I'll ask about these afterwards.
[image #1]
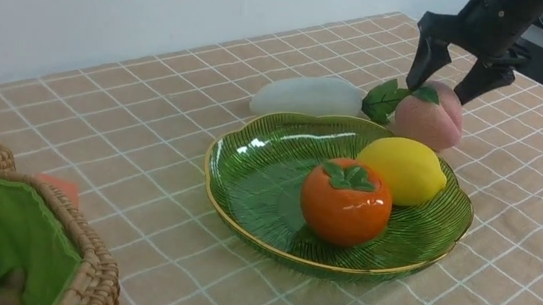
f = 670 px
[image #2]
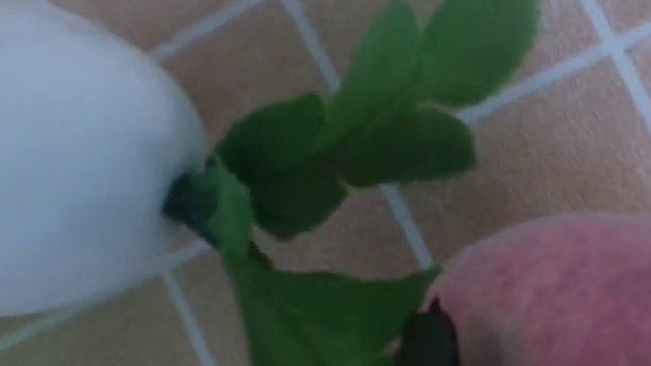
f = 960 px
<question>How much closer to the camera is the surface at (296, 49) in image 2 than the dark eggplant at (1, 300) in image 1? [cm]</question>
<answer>23.3 cm</answer>
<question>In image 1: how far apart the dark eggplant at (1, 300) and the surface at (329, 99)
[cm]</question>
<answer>approx. 48.4 cm</answer>
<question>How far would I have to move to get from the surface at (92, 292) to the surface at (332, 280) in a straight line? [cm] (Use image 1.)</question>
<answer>approx. 24.3 cm</answer>
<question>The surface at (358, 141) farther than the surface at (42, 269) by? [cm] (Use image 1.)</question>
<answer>approx. 28.9 cm</answer>
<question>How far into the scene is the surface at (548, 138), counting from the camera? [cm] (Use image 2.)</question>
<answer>approx. 17.6 cm</answer>
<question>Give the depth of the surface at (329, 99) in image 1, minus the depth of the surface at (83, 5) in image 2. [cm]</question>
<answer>61.8 cm</answer>
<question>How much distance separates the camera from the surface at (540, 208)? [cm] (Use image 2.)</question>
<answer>approx. 17.7 cm</answer>
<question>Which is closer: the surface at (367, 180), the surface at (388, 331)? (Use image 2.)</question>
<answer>the surface at (388, 331)</answer>
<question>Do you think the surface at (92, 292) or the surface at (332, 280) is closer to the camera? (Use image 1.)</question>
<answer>the surface at (92, 292)</answer>
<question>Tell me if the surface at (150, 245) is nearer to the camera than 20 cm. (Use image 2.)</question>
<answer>yep</answer>
